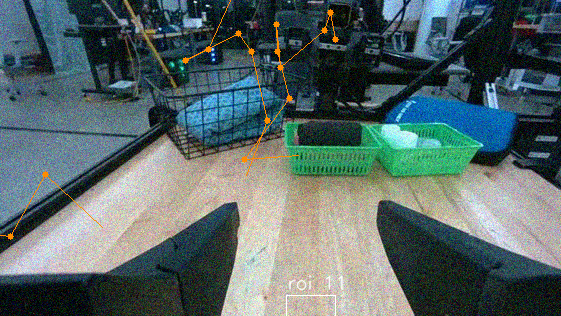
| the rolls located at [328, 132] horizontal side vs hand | Right |
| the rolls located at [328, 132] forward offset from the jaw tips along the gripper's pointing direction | 37.2 cm |
